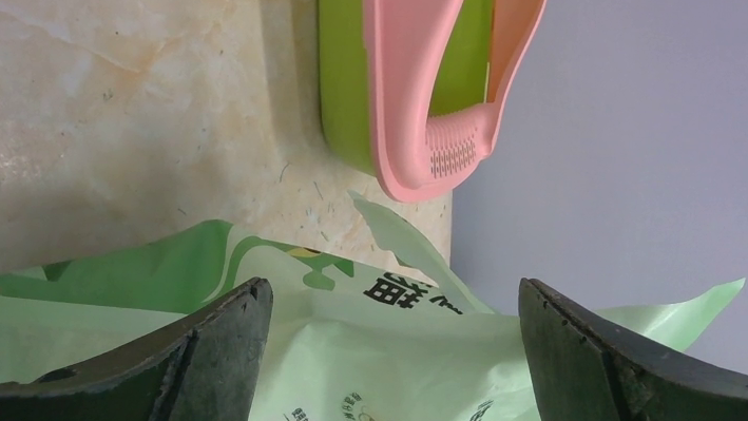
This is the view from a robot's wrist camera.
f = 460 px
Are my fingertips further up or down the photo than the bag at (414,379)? up
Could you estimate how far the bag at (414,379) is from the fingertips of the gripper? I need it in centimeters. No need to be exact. 3
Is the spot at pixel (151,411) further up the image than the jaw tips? no
